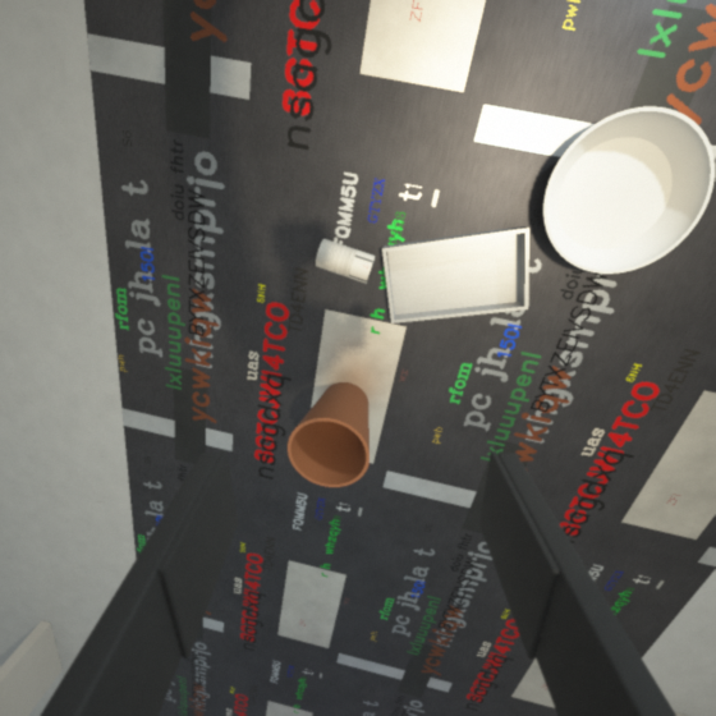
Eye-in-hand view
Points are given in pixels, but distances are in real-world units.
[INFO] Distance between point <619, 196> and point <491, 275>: 11cm
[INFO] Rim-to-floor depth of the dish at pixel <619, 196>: 2cm
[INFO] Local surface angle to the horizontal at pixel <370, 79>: 0 degrees
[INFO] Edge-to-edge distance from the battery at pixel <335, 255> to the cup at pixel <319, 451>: 11cm
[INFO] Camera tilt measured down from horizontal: 66 degrees
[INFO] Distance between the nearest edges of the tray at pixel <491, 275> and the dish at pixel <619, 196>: 1cm
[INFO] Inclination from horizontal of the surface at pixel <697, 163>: 60 degrees
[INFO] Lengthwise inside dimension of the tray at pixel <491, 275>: 12cm
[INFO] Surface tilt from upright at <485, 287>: 90 degrees
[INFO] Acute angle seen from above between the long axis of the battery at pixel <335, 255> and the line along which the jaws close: 17 degrees
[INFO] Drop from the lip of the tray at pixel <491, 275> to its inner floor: 2cm
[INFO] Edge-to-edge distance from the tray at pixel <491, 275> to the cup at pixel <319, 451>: 8cm
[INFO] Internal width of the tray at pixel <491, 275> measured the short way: 6cm
